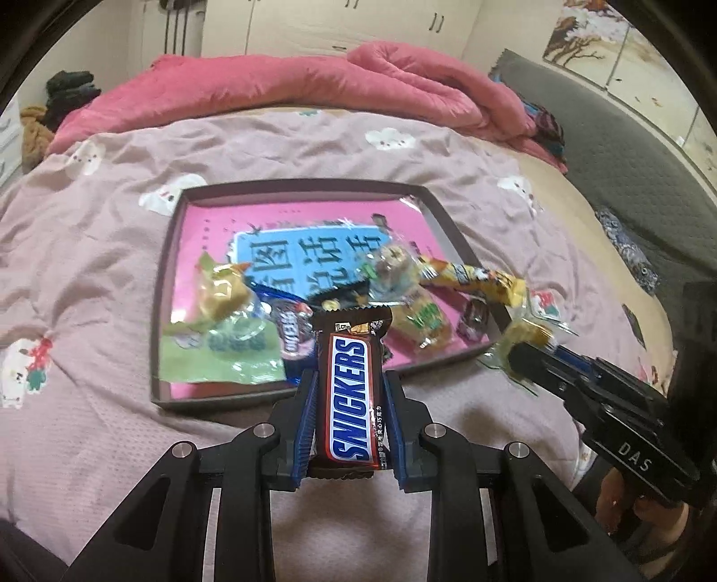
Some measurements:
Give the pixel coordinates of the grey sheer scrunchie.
I don't see a grey sheer scrunchie.
